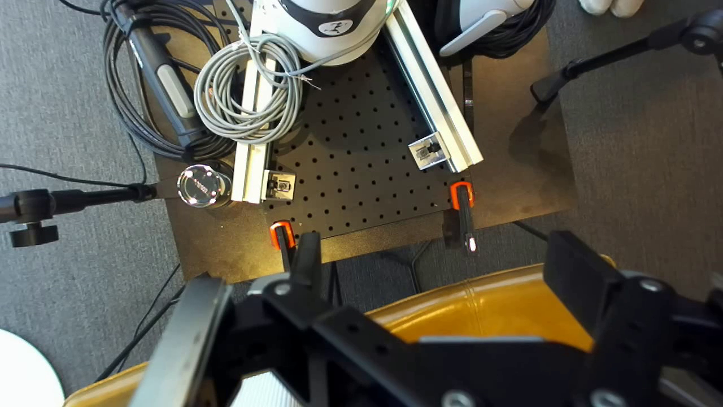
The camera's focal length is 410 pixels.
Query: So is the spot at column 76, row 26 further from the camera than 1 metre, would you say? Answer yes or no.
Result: yes
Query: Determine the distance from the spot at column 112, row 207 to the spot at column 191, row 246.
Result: 95.1 centimetres
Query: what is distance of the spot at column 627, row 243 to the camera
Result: 141.9 centimetres
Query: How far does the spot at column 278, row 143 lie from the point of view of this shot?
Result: 58.9 centimetres
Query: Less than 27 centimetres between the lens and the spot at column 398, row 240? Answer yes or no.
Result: no
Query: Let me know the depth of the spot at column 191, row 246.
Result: 60.5 centimetres
